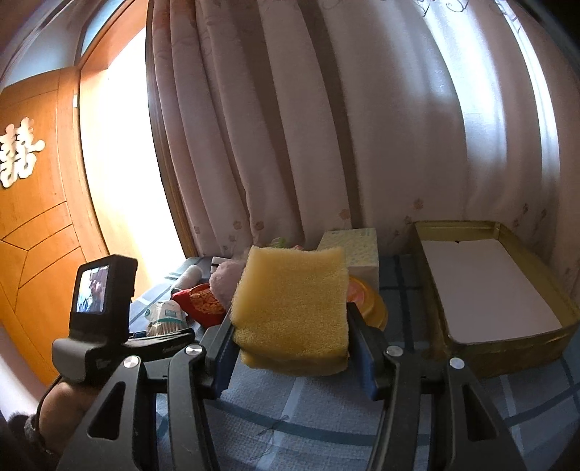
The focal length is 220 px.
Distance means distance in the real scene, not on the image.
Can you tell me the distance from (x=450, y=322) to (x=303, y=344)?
204 mm

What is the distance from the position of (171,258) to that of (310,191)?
954 millimetres

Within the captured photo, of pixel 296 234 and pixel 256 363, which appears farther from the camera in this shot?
pixel 296 234

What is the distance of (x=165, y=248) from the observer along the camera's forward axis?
3.375 feet

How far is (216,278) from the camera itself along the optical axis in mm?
267

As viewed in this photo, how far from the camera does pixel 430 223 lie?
0.344 meters

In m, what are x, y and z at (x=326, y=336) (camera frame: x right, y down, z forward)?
(0.014, 0.037, 0.089)

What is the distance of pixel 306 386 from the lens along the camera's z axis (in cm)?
18.1

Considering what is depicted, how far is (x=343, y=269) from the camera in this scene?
0.370 feet

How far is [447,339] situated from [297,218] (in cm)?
32.3

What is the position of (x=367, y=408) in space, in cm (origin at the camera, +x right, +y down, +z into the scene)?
(6.4, 13.5, 14.6)

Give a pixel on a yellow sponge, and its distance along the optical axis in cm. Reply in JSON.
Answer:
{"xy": [290, 308], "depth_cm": 9.9}

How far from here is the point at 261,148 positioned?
344 millimetres

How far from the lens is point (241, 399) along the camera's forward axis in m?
0.174

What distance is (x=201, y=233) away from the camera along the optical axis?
1.553ft

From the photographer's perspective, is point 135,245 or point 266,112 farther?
point 135,245

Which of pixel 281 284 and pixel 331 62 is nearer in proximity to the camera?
pixel 281 284

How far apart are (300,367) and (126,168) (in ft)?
3.951
